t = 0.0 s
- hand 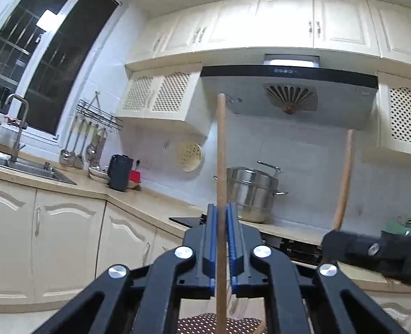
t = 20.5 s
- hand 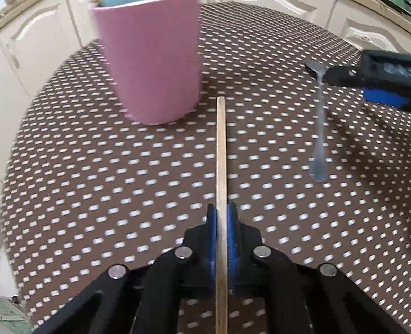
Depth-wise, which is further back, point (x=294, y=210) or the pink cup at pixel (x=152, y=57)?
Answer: point (x=294, y=210)
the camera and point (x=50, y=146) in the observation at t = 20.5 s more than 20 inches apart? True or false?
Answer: false
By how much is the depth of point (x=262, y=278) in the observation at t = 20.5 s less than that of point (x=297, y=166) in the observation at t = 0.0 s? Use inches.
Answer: 45.8
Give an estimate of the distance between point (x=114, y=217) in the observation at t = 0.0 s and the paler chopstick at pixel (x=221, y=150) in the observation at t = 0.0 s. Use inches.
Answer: 42.8
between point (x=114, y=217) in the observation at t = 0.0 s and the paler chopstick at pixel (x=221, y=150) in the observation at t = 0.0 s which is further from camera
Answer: point (x=114, y=217) in the observation at t = 0.0 s
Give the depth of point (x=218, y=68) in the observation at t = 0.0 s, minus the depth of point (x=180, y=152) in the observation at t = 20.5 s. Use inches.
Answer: 33.7
